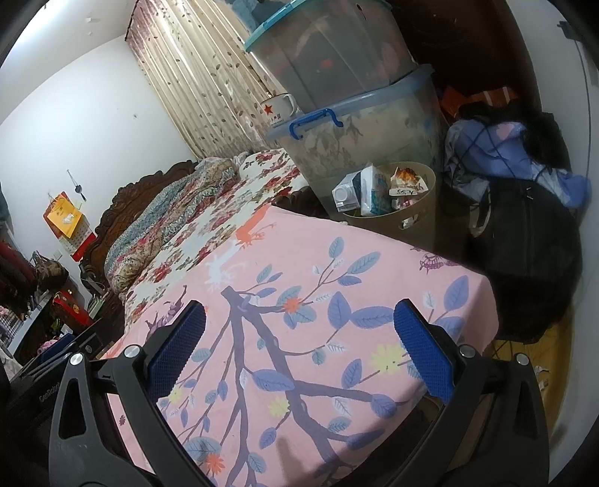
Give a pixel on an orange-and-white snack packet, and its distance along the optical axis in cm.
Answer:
(406,180), 42.5 cm

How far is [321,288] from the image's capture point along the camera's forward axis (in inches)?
11.85

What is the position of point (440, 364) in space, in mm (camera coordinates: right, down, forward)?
(49, 43, 61)

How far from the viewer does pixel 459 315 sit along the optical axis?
173 millimetres

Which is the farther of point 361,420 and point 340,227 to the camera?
point 340,227

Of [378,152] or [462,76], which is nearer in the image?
[378,152]

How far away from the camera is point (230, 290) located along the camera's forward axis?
41.1 cm

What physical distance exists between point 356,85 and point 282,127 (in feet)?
0.782

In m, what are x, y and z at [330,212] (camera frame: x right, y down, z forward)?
(0.114, -0.099, 0.819)

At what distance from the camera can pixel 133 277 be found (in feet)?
4.006

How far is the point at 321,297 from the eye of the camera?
28.9cm

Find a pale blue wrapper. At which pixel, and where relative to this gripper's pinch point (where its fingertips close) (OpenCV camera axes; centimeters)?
(376, 191), offset (14.1, -12.6, 27.0)

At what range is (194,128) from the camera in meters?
2.030

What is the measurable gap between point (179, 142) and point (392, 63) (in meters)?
2.536

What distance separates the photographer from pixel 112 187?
1792 mm

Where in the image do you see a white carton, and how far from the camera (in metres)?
(346, 195), 0.407 metres

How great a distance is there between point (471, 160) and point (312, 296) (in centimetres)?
64.1

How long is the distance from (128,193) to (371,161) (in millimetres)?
2401

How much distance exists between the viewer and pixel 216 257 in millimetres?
591

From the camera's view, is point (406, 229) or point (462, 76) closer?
point (406, 229)
